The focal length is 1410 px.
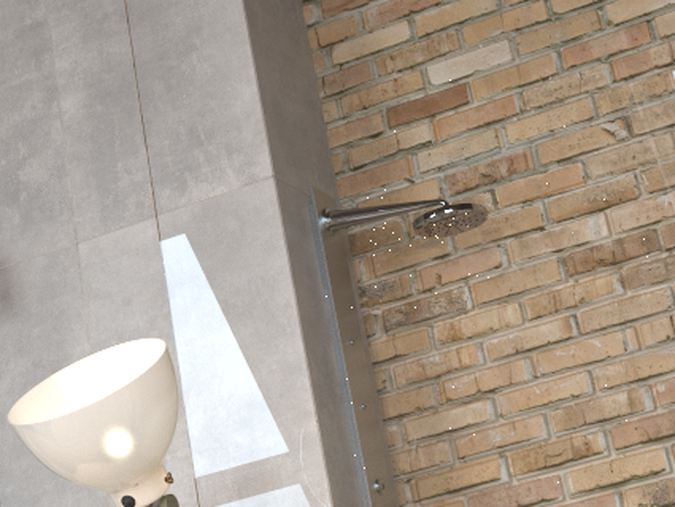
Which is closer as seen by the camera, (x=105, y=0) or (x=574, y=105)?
(x=574, y=105)

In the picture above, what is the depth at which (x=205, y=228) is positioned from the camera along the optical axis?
2.84 meters

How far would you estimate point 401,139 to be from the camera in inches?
107

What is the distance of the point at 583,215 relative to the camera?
8.26 feet

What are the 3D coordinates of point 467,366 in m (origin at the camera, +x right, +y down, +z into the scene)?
(0.24, 0.20, 2.55)

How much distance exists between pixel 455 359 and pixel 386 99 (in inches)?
21.1

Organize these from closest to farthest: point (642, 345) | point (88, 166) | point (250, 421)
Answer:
point (642, 345), point (250, 421), point (88, 166)

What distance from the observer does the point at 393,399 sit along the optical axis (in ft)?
8.51

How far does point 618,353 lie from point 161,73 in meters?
1.15

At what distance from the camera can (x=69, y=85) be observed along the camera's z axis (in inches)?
152

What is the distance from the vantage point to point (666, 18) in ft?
8.32

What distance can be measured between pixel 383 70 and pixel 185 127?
443 mm

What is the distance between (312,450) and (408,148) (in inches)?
23.5

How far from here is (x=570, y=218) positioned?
8.29ft

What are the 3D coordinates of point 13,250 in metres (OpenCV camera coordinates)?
(-0.85, -0.01, 3.82)

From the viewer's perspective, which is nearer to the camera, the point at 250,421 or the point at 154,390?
the point at 154,390

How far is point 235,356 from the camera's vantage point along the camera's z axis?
2750 millimetres

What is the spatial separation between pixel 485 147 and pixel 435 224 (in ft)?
0.57

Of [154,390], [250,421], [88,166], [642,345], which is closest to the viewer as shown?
[154,390]

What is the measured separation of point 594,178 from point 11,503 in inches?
73.2

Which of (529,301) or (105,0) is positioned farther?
(105,0)

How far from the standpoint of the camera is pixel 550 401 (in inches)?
97.2

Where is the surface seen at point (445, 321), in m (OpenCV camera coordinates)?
(0.20, 0.13, 2.59)
